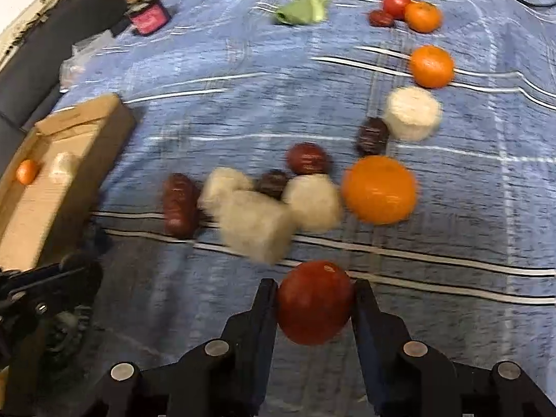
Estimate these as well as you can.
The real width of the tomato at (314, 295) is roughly 2.6 cm.
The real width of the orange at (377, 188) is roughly 3.6 cm.
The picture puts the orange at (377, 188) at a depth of 14.5 cm.
